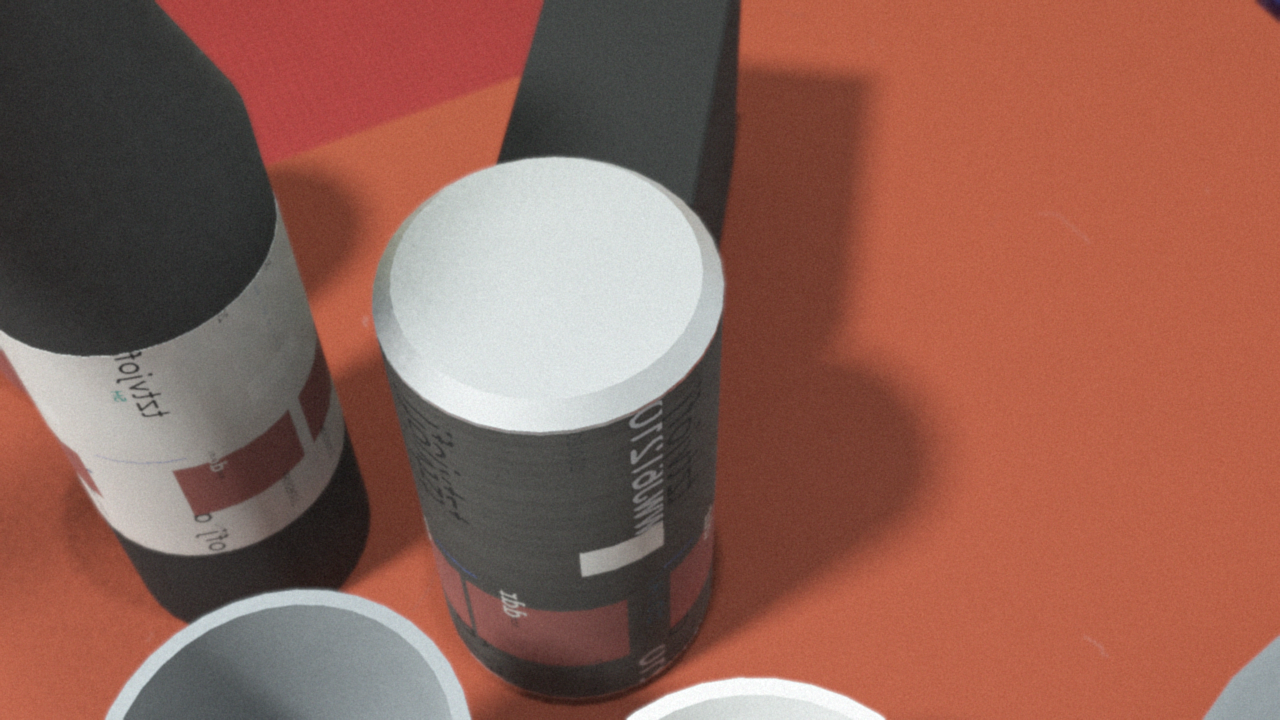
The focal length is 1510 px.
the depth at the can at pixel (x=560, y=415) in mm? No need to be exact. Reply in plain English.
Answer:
Close to 263 mm.
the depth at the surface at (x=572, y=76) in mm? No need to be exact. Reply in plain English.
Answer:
Close to 357 mm.
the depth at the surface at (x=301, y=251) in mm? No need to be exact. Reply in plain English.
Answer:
Close to 444 mm.
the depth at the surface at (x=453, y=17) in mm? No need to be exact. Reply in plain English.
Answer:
Close to 1895 mm.
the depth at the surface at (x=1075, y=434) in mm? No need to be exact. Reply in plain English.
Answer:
Close to 401 mm.
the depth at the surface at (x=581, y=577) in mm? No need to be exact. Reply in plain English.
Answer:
Close to 307 mm.
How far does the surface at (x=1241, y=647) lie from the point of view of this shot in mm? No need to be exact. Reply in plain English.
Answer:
It's roughly 364 mm from the lens.
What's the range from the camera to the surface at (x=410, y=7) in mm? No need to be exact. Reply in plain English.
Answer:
The depth is 1908 mm.
